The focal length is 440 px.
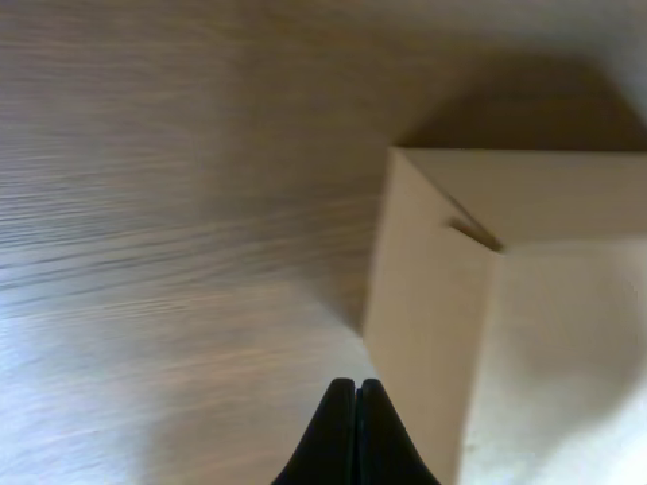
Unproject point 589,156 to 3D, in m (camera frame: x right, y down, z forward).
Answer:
(0.153, -0.049, 0.238)

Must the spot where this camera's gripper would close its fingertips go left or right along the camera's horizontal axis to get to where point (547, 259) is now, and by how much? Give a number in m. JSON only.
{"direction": "right", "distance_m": 0.071}

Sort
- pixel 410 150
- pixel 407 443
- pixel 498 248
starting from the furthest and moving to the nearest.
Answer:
pixel 410 150 > pixel 498 248 > pixel 407 443

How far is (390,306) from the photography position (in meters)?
0.240

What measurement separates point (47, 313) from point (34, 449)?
108mm

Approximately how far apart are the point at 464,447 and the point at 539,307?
2.66 inches

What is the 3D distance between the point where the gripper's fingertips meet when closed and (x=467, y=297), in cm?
8.3

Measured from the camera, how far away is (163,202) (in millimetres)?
214

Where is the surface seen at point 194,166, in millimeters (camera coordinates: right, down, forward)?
(-59, -35, 208)

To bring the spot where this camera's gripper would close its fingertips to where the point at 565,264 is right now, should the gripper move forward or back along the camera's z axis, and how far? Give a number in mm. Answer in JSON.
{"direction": "forward", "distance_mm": 53}

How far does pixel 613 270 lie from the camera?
15.2cm

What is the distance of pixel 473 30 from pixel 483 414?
17.0 cm

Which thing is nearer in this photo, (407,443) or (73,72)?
(407,443)

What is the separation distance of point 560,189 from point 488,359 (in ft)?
0.289

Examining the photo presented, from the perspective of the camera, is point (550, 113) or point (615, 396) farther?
point (550, 113)

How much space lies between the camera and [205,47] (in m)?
0.183

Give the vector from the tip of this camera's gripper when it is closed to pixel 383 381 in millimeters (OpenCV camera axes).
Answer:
(27, 48, 158)

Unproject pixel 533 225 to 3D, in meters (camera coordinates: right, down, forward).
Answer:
(0.078, -0.006, 0.156)

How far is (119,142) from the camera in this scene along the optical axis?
0.196 metres

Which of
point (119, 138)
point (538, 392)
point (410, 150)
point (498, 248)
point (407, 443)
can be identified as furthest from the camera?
point (410, 150)

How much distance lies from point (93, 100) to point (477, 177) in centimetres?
16.6

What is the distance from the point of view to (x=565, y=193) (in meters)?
0.187

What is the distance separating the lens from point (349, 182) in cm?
22.7

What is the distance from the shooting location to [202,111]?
0.641ft

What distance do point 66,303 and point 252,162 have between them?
0.120 m

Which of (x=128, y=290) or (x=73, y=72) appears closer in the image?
(x=73, y=72)

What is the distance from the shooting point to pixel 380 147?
0.220 m
